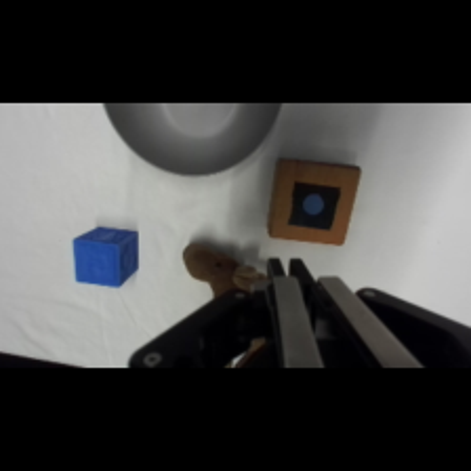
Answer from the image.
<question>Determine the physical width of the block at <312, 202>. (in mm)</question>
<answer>89 mm</answer>
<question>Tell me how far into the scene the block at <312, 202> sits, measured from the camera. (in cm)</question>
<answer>28.6 cm</answer>
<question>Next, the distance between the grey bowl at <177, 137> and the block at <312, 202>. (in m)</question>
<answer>0.174 m</answer>
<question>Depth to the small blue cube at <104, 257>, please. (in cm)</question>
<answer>30.5 cm</answer>
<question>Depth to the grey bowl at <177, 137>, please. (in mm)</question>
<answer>299 mm</answer>
